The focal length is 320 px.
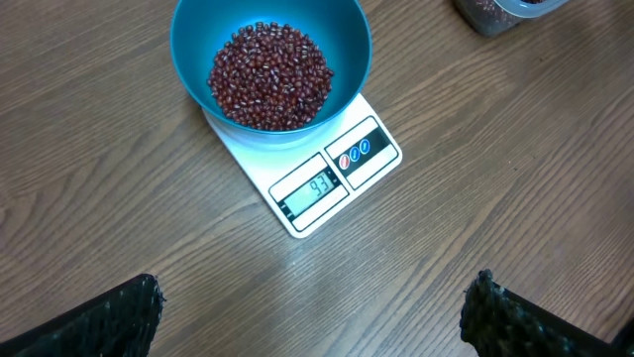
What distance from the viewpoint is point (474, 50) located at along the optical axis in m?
0.414

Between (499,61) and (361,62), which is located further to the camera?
(499,61)

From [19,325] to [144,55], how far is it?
11.27 inches

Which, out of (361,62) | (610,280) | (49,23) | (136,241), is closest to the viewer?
(361,62)

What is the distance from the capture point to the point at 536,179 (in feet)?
1.277

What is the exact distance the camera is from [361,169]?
1.125 feet

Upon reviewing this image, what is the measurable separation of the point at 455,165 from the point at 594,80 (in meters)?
0.249

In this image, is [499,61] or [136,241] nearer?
[136,241]

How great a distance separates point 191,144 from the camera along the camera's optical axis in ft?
1.114

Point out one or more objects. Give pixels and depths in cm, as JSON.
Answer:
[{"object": "scale", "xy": [371, 164], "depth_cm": 34.6}, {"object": "bowl", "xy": [198, 40], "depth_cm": 29.0}]

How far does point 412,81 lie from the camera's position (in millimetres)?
392

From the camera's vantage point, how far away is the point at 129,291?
8.1cm

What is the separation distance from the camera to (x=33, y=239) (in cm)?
30.1

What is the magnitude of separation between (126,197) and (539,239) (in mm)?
458

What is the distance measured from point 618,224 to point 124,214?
56.8cm

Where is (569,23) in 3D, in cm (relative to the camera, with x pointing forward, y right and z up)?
(44.5, 35.0, 21.8)

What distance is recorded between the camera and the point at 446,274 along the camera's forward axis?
35.1 cm

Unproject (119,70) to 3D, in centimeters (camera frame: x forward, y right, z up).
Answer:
(34.4, -21.6, 11.7)
